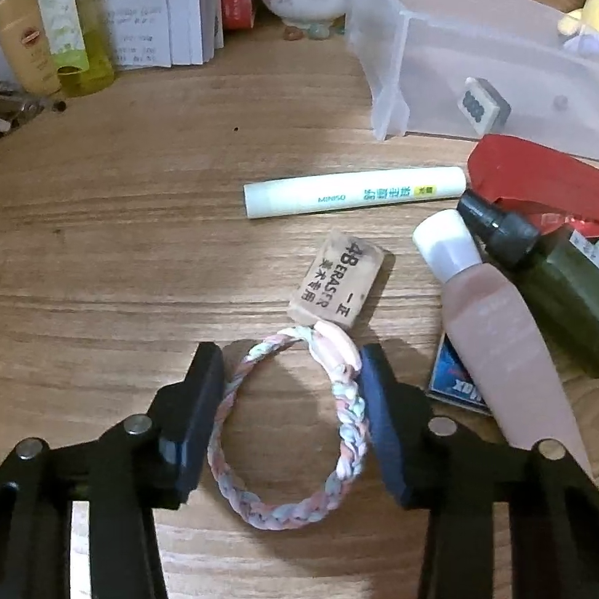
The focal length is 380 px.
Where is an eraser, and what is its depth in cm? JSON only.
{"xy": [337, 281], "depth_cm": 13.5}
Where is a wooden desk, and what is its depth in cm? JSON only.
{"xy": [108, 261], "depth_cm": 15.4}
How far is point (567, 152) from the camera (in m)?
0.210
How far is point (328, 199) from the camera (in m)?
0.163
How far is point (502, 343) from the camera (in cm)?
11.3
